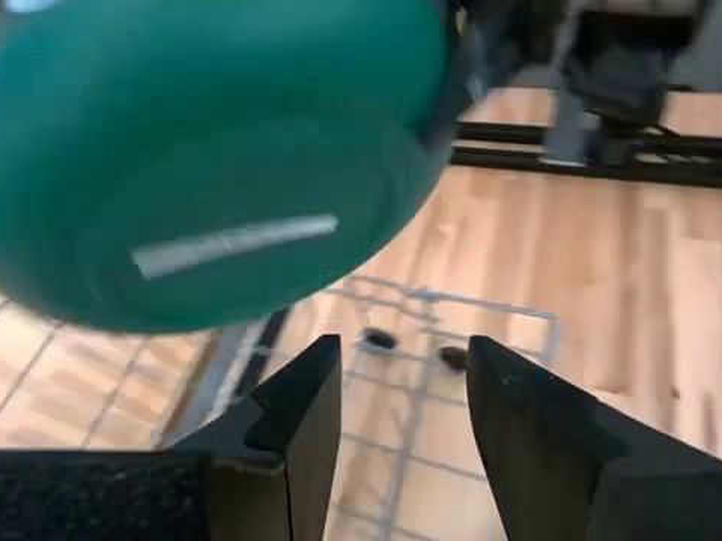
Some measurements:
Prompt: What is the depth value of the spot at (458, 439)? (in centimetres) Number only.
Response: 50.7

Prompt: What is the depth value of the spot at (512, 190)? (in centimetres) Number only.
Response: 68.0

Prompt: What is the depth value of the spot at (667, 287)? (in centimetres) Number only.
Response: 56.2

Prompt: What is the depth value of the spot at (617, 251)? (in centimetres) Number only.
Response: 59.8

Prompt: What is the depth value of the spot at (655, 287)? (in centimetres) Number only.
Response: 56.5

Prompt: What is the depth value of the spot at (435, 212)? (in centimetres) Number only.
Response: 68.3

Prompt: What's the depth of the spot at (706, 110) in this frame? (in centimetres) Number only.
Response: 67.5

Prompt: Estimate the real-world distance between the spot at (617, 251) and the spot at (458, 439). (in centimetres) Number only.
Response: 30.4

